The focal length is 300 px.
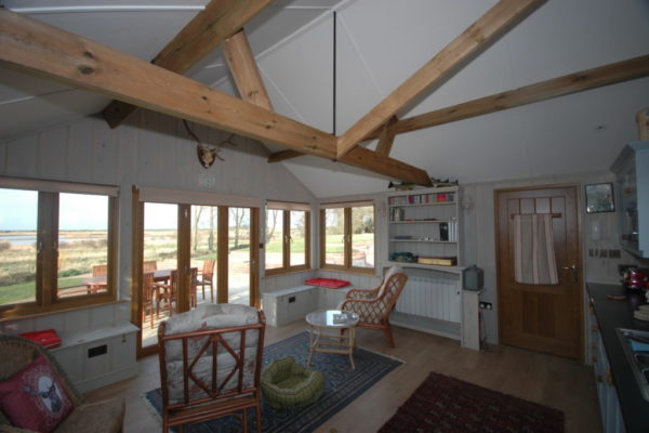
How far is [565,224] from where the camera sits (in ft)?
12.0

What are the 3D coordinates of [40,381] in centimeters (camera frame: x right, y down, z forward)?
(-162, 94, 172)

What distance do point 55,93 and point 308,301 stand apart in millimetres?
4286

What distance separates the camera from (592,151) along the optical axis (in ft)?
10.6

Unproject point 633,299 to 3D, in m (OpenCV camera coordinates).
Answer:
(2.70, 0.72, 2.64)

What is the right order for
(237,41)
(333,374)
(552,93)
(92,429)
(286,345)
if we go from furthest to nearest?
(286,345) > (333,374) > (552,93) > (237,41) > (92,429)

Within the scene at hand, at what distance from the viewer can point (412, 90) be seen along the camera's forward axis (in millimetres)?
2330

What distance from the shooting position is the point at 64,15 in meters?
1.49

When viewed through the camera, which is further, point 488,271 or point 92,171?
point 488,271

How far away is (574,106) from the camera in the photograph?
2.88 metres

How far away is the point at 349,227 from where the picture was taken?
18.6 feet

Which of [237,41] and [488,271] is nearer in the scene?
[237,41]

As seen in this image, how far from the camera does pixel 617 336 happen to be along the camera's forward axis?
6.09ft

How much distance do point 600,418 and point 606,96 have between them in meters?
2.75

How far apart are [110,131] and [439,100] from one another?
12.0 feet

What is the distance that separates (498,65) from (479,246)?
2420 mm

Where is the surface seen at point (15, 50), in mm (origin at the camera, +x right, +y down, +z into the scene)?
(-1159, -623, 1132)

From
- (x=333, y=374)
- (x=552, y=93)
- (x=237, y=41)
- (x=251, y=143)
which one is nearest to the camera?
(x=237, y=41)

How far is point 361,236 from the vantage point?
5.54 metres

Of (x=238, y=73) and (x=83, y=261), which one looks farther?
(x=83, y=261)

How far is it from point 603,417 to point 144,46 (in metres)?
4.16

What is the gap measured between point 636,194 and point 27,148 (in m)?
5.10

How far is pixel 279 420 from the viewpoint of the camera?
2439mm
